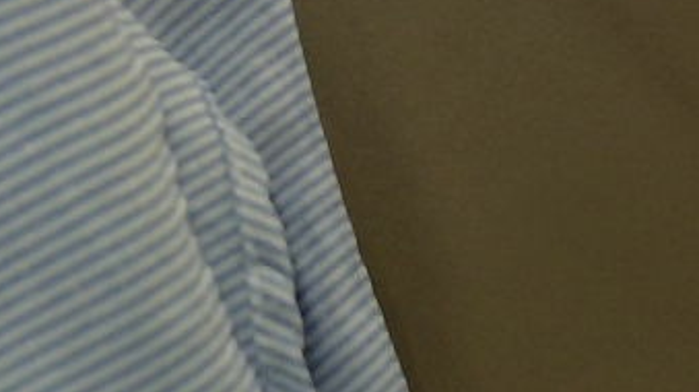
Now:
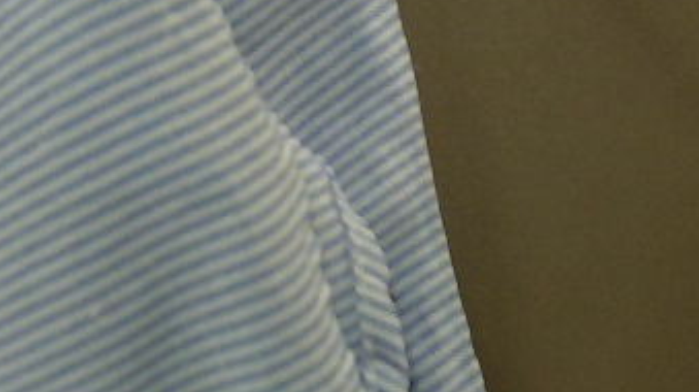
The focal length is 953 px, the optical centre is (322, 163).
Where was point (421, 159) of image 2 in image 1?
[298, 69]
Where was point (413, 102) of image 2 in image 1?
[287, 11]
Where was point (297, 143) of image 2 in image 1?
[167, 56]
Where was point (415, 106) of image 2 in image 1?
[289, 15]
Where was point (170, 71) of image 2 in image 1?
out of view
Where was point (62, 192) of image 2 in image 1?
out of view
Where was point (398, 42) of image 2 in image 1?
out of view
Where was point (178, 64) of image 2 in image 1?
out of view
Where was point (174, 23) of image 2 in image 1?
out of view
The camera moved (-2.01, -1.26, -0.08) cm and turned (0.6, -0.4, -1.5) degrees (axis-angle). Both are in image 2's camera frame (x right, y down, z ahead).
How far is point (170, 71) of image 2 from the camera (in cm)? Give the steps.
In image 1: out of view, so can't triangulate
Estimated depth: about 13.3 cm
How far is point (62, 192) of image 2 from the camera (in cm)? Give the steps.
In image 1: out of view, so can't triangulate
Estimated depth: about 13.5 cm
